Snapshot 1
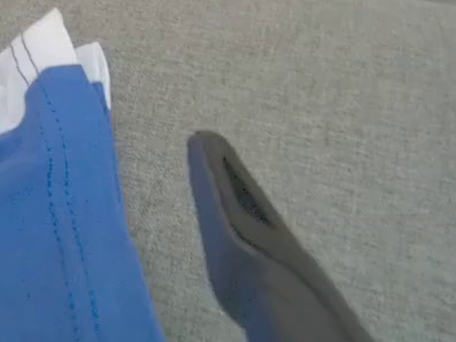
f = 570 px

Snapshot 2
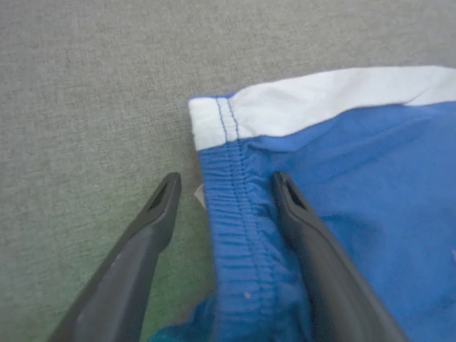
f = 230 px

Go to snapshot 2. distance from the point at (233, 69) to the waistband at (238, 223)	89 millimeters.
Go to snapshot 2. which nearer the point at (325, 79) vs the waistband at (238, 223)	The waistband at (238, 223).
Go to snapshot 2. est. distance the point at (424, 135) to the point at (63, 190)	197 millimeters.
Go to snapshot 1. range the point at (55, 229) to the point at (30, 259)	10 millimeters.
